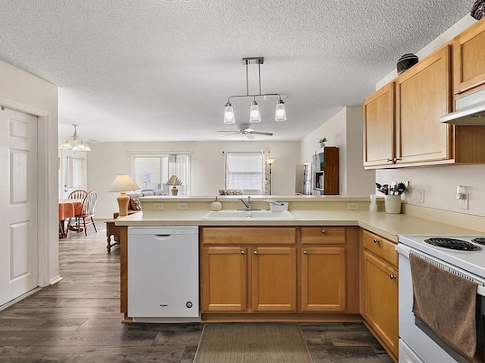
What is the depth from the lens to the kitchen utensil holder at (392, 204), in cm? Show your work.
Opposite edges: (392, 195), (392, 214)
Physical span across the view ≈ 18.1 cm
Apparent span = 214 − 195 = 19 px
Focal length ≈ 290 px
Distance = focal length × physical span ÷ apparent span = 290 × 18.1 ÷ 19 = 276.3 cm
